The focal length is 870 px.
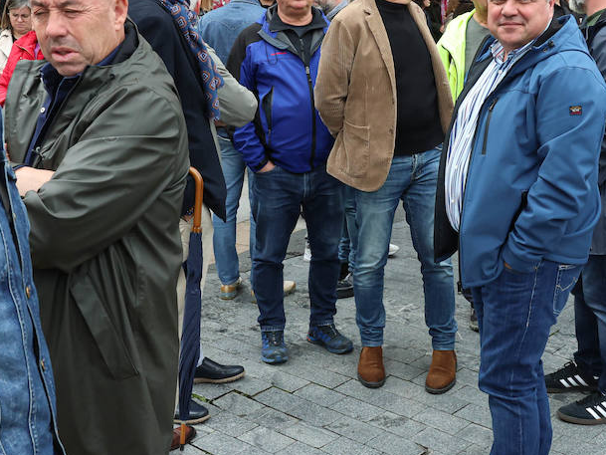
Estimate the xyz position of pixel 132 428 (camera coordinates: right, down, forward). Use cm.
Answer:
(-41, 49, 224)

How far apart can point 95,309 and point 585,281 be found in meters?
2.52

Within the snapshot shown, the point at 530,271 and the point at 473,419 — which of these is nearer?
the point at 530,271

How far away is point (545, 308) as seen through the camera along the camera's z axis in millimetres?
3058

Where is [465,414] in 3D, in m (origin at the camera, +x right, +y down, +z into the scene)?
(0.77, 0.87, 4.12)

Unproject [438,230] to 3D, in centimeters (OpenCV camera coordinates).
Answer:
(55, 1, 349)

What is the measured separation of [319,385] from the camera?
449cm

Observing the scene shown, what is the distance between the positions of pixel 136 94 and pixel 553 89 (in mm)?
1409

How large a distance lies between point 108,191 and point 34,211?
0.60ft

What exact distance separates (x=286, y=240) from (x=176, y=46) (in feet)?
4.96

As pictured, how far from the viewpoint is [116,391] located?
2.25 metres

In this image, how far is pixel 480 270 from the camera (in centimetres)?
305

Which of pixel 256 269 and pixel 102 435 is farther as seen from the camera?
pixel 256 269

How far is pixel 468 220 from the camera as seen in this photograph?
10.1ft

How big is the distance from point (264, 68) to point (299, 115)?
1.13ft

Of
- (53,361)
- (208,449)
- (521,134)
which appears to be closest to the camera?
(53,361)

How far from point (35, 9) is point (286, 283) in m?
3.65

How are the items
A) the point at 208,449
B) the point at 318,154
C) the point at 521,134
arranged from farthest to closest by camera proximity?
1. the point at 318,154
2. the point at 208,449
3. the point at 521,134

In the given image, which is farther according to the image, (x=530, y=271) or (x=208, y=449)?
(x=208, y=449)

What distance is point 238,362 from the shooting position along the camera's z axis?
4743 mm

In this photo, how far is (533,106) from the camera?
295 centimetres

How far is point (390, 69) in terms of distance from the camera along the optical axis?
434cm

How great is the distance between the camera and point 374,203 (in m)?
4.48
